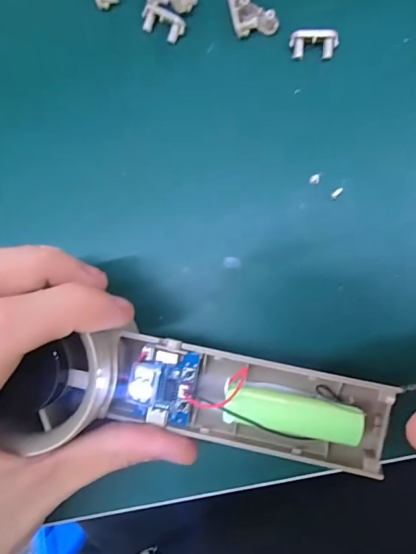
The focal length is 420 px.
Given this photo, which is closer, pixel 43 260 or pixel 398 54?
pixel 43 260

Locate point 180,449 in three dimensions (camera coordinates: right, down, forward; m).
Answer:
(-0.010, 0.065, 0.155)

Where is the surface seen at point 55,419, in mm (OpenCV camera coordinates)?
(-55, 52, 150)

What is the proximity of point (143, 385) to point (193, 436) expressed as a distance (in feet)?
0.092

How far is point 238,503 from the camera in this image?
30.9cm

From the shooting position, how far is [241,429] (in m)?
0.160

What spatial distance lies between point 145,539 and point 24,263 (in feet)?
0.912

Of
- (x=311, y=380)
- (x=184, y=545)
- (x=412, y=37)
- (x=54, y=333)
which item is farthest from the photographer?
(x=184, y=545)

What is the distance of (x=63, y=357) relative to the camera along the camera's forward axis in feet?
0.481

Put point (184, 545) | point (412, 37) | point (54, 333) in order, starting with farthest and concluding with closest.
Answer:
point (184, 545), point (412, 37), point (54, 333)

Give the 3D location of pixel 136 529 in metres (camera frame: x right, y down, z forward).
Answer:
(-0.057, 0.201, 0.321)

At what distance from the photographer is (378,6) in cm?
18.5

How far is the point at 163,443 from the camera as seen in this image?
0.154m

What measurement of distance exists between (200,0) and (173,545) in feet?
1.142

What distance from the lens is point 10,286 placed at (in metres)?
0.135

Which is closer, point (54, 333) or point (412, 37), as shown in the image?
point (54, 333)

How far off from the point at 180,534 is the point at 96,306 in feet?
0.854

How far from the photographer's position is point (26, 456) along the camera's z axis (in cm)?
14.0

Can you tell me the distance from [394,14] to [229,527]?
33.1cm

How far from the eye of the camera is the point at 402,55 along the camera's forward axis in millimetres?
184

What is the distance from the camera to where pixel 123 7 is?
199mm

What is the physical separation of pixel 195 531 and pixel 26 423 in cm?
22.9
